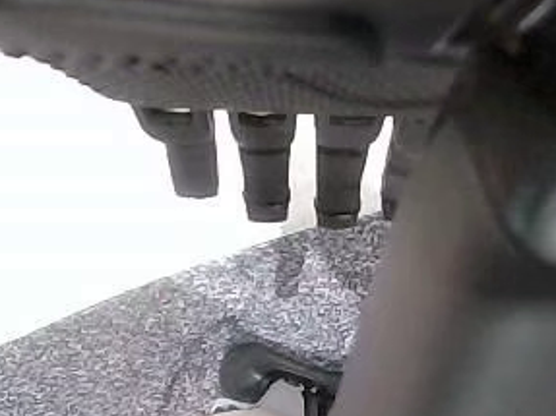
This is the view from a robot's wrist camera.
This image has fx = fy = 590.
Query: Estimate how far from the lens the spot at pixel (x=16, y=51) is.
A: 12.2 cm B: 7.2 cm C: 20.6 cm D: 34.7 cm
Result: B
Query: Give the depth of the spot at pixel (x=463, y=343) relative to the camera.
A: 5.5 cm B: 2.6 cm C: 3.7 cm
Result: A
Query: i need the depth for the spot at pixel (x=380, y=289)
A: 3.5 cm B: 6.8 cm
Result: B
